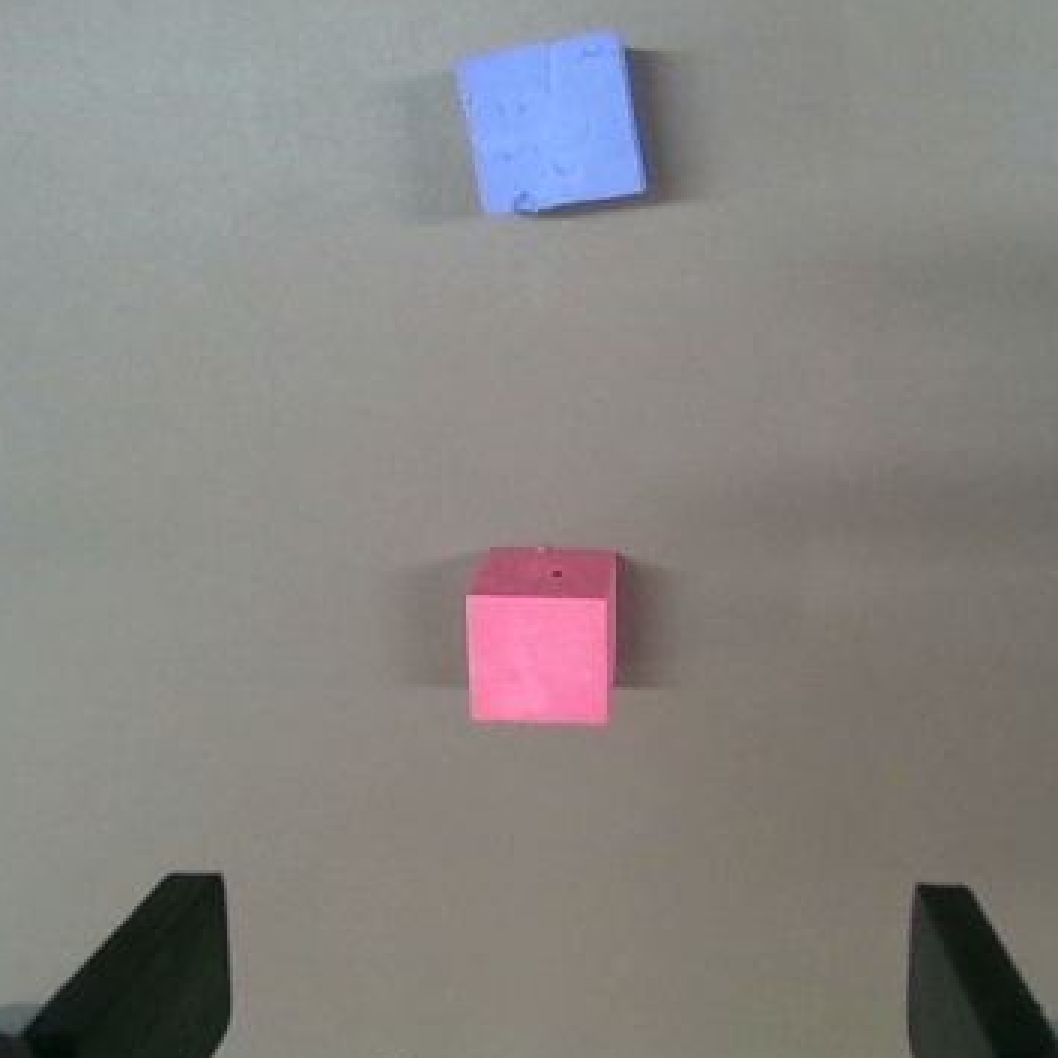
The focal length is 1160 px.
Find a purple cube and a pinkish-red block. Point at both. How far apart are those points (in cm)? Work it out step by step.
Purple cube: at (551, 103), depth: about 43.4 cm
Pinkish-red block: at (536, 602), depth: about 49.1 cm
Gap in the image plane: about 19.2 cm
Depth gap = 49.1 - 43.4 = 5.7 cm
Distance = sqrt(gap in the image plane^2 + depth gap^2) = sqrt(19.2^2 + 5.7^2) = 20.0 cm
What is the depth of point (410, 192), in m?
0.501
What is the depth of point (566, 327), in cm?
51.6
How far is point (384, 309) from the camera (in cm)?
51.7
